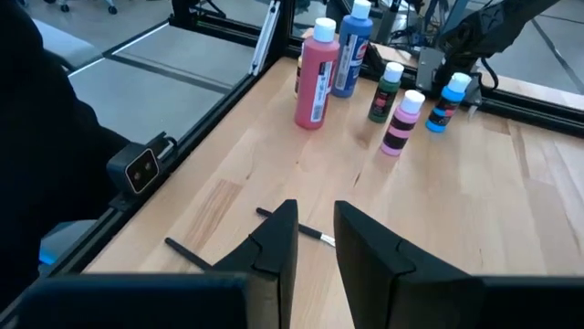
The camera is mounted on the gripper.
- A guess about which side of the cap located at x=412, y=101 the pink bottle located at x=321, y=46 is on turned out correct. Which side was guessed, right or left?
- Left.
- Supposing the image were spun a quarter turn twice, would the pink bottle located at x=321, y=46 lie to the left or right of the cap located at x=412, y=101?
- Right.
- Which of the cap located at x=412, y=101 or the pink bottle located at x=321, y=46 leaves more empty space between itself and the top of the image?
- The cap.
